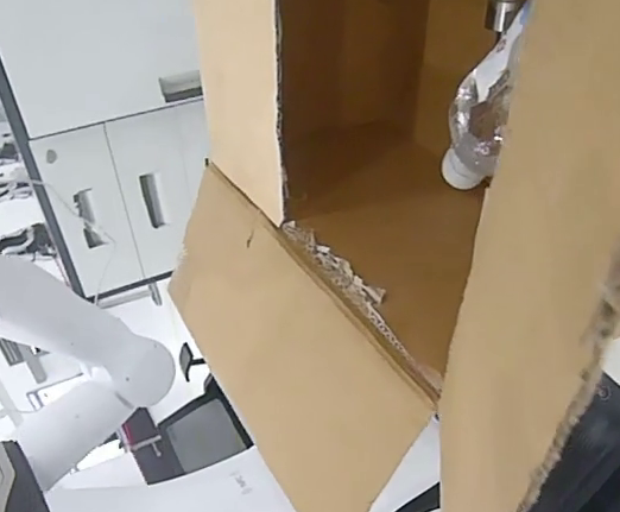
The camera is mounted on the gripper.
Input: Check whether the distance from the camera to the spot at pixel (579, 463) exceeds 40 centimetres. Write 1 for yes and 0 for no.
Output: 1
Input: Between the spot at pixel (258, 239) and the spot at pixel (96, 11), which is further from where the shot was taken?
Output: The spot at pixel (96, 11)
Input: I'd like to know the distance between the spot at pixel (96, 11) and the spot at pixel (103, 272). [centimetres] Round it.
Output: 52 centimetres
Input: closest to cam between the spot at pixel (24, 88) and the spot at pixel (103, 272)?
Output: The spot at pixel (24, 88)
